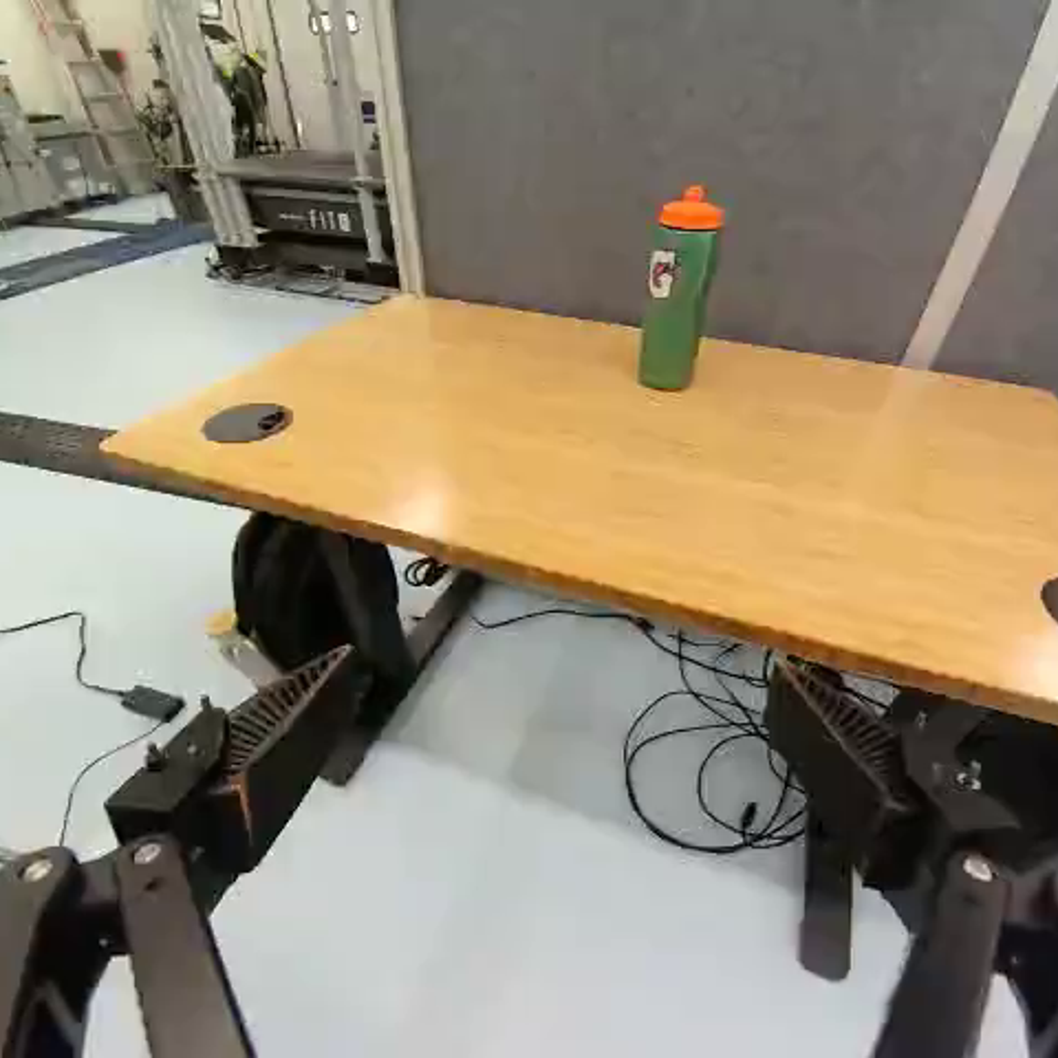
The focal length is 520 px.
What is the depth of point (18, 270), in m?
3.35
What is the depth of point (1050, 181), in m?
0.63
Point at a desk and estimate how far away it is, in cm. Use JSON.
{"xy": [499, 463], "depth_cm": 54.5}
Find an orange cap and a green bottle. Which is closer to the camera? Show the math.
Orange cap: pixel (691, 212), depth ~ 56.4 cm
Green bottle: pixel (677, 336), depth ~ 64.1 cm
Compare the depths: 56.4 < 64.1
Answer: orange cap
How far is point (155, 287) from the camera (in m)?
3.12
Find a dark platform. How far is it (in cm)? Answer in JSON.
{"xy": [256, 203], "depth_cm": 277.2}
